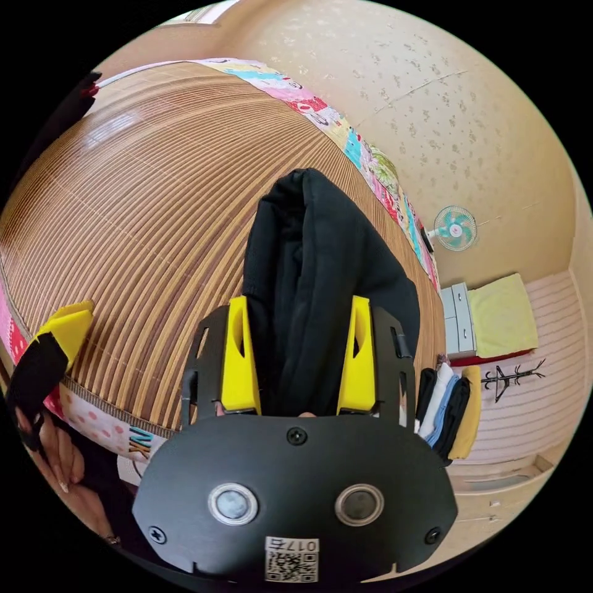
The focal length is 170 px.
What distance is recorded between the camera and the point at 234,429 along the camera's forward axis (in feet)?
0.148

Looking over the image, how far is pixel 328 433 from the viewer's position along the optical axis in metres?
0.045

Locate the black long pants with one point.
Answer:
[315,259]

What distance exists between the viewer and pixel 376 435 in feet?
0.139

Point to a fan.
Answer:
[454,227]

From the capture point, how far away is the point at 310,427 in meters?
0.046

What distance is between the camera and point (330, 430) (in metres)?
0.045

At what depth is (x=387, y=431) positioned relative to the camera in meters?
0.043

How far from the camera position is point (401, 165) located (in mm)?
917
